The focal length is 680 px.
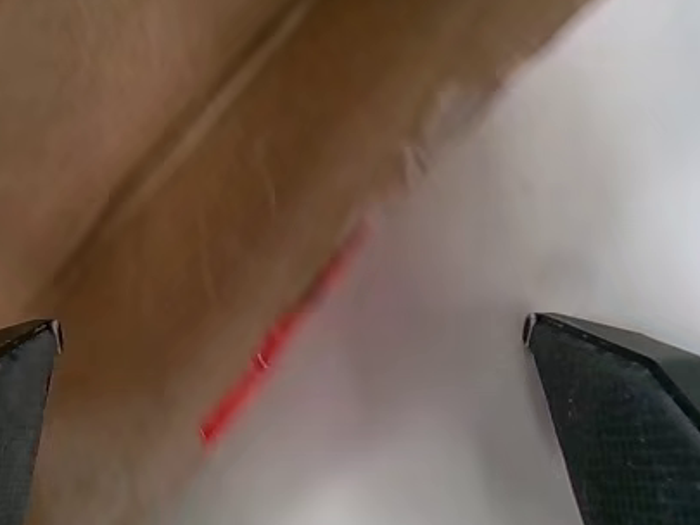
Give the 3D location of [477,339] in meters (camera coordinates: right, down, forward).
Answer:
(0.020, 0.012, 0.110)

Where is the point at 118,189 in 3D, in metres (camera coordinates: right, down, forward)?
(-0.046, -0.015, 0.132)

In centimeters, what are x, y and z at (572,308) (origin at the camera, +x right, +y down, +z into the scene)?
(3.3, 0.7, 10.6)

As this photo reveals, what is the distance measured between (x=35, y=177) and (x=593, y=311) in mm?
101

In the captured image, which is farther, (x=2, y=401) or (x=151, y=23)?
(x=151, y=23)

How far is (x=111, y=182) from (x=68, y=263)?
1.9 cm

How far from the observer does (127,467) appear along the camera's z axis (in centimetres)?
10.0

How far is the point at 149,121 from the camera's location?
13.2cm

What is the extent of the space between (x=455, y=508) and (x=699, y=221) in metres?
0.055

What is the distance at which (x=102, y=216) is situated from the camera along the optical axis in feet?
0.436

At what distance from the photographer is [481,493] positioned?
10.7 cm

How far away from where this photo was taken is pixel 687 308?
0.100 meters

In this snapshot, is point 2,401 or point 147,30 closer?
point 2,401

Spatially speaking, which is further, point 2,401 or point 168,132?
point 168,132

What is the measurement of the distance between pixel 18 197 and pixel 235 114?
4.5 centimetres

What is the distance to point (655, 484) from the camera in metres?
0.075

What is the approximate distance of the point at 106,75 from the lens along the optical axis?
0.392 feet

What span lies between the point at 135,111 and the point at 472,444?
0.286 ft

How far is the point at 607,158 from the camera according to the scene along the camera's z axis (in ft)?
0.344

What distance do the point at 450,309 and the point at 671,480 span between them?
0.045 metres

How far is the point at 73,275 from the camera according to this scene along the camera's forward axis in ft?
0.435
